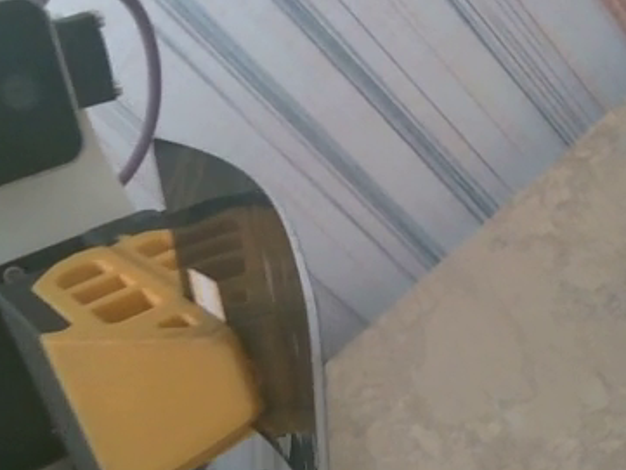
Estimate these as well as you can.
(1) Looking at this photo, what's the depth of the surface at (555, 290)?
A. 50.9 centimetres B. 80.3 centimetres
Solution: A.
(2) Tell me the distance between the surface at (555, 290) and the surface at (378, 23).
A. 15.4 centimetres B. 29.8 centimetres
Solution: B.
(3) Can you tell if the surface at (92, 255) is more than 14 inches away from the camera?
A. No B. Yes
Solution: A.
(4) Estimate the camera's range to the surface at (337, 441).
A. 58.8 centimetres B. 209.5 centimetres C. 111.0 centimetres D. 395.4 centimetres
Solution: A.
